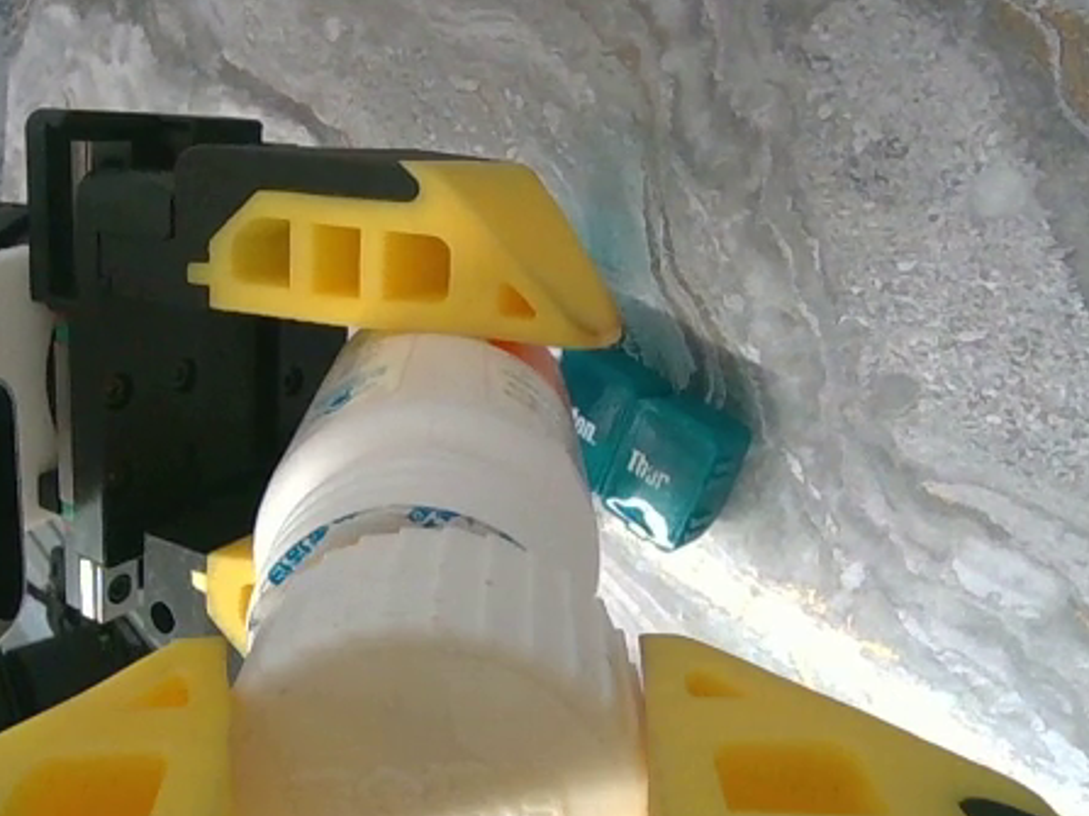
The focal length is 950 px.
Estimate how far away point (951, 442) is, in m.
0.234
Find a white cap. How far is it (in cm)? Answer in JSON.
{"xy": [439, 751], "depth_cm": 7.6}
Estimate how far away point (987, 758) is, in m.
0.234
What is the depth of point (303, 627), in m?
0.081
